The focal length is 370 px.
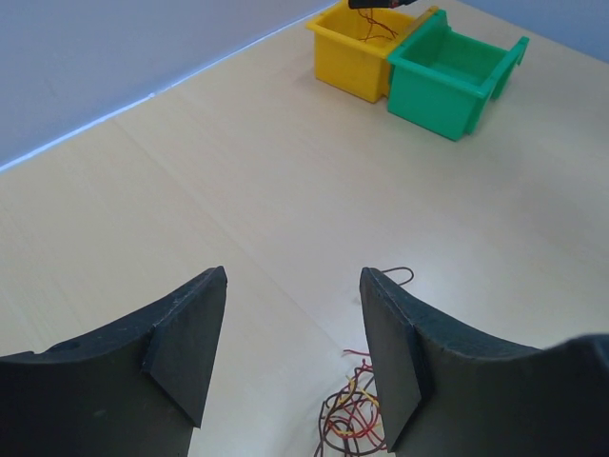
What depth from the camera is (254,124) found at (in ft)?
1.57

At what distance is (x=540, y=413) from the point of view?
1.57 inches

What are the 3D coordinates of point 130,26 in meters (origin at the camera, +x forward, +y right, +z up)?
(0.448, -0.215, 0.253)

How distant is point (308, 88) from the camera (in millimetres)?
520

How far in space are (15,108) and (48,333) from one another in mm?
266

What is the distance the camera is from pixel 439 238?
15.15 inches

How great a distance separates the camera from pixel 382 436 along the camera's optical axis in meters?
0.28

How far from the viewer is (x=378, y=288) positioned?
11.6cm

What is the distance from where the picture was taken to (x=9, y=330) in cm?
33.2

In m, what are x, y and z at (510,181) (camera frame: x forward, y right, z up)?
(0.427, 0.235, 0.061)

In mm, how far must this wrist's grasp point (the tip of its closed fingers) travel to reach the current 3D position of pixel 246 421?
198

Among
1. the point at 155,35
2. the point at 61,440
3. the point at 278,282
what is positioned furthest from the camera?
the point at 155,35

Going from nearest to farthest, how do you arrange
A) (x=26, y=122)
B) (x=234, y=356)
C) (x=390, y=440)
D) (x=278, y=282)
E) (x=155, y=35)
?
(x=390, y=440), (x=234, y=356), (x=278, y=282), (x=26, y=122), (x=155, y=35)

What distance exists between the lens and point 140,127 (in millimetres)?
478

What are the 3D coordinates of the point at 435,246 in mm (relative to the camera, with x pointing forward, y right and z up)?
(380, 131, -12)

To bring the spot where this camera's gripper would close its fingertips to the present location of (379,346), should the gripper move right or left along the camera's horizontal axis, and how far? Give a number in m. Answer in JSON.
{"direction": "right", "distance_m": 0.027}

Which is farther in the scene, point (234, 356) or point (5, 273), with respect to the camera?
point (5, 273)

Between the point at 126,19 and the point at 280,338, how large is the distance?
1.357 feet

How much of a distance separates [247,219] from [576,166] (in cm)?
39.2

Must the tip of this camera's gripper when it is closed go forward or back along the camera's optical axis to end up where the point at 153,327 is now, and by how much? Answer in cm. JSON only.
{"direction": "back", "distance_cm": 6.3}

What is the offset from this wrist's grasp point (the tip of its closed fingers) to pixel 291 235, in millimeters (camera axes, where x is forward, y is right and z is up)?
(238, -10, 14)

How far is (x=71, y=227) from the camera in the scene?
0.39m

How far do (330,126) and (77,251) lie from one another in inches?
12.75

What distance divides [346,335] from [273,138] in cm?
26.1

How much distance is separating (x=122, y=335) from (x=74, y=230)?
1.223 feet

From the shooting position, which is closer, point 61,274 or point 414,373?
point 414,373

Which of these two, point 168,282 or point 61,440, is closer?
point 61,440
